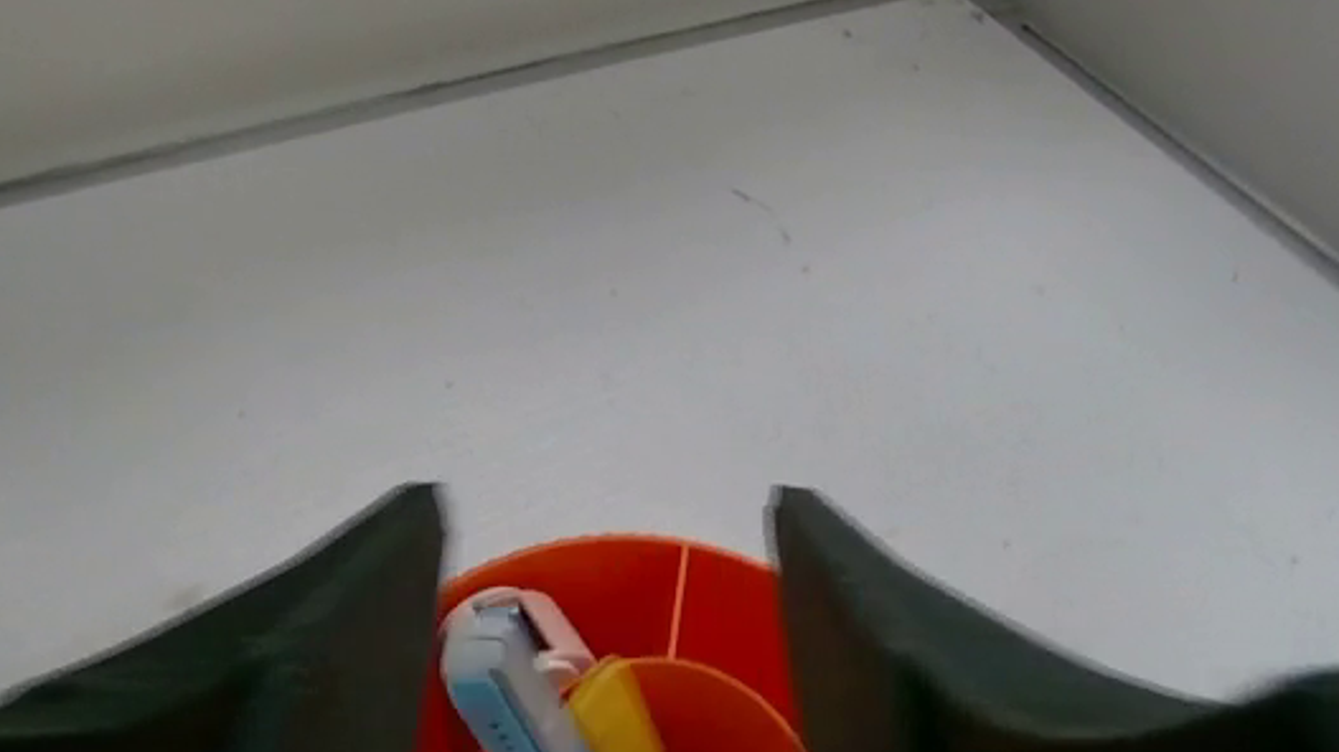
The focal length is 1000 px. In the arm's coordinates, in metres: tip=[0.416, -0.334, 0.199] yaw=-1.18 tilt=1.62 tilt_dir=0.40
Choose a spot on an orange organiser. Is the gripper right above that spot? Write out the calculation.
Orange organiser: pixel (687, 611)
Where the gripper would land: (570, 684)
Error right in the picture ≈ 0.031 m
Error up in the picture ≈ 0.038 m
Picture right, in the arm's axes = (cos(yaw), sin(yaw)) = (cos(-1.18), sin(-1.18)) = (0.381, -0.925)
Picture up, in the arm's axes = (-sin(yaw), cos(yaw)) = (0.925, 0.381)
Move = error right · picture right + error up · picture up = 0.031 · (0.381, -0.925) + 0.038 · (0.925, 0.381) = (0.047, -0.014) m
Goal = tip + move = (0.416, -0.334) + (0.047, -0.014) = (0.463, -0.348) m
Distance to move = √(0.047² + (-0.014)²) = 0.049 m
Lined up (within 0.02 m)? 0.049 ≥ 0.02, so no
